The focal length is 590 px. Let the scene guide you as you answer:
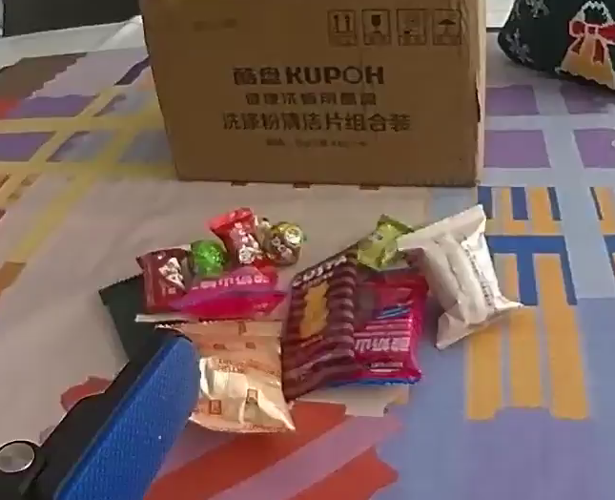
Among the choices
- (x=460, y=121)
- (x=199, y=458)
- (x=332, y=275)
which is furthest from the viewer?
(x=460, y=121)

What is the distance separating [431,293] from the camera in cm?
31.8

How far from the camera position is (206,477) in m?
0.255

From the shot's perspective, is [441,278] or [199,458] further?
[441,278]

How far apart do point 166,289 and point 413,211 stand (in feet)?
0.561

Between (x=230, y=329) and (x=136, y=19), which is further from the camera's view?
(x=136, y=19)

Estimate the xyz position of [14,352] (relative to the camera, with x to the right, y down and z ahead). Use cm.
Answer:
(-18.5, 6.8, 33.2)

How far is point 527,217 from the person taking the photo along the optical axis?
362 millimetres

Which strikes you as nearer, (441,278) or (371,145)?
(441,278)

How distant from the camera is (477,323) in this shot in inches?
11.48

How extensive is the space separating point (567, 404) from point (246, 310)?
0.533 ft

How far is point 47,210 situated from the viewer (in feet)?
1.498

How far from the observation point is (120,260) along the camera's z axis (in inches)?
15.41

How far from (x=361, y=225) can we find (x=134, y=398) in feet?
0.981

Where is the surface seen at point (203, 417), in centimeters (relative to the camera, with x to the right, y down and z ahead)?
(-4.7, 7.3, 24.8)

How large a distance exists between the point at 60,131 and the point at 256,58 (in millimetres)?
316

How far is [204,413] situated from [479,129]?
245 millimetres

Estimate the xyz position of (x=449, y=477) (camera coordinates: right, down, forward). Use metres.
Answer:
(0.056, 0.099, 0.235)

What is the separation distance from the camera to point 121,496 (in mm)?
86

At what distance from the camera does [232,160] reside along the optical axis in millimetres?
432

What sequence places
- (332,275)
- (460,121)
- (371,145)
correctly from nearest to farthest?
1. (332,275)
2. (460,121)
3. (371,145)

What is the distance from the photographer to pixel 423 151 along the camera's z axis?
38.4 cm
